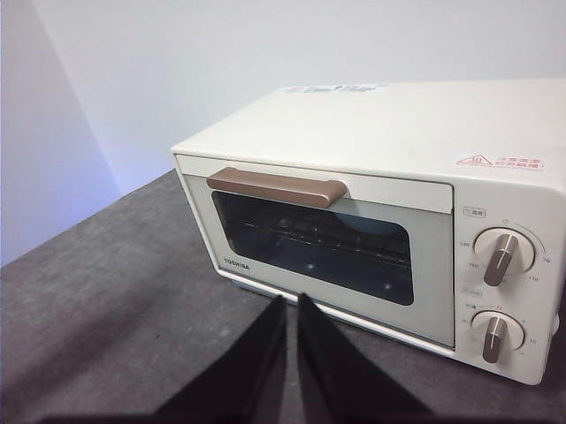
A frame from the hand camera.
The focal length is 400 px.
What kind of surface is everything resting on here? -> A dark grey, flat surface
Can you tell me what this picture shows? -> A white Toshiba toaster oven with a brown handle and two control knobs sits on a dark grey surface in front of a pale wall.
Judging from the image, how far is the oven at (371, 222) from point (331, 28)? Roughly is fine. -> approximately 45cm
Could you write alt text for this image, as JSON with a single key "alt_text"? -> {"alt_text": "White toaster oven with a brown door handle and two dials, standing on a dark surface against a pale wall"}
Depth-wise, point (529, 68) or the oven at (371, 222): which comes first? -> the oven at (371, 222)
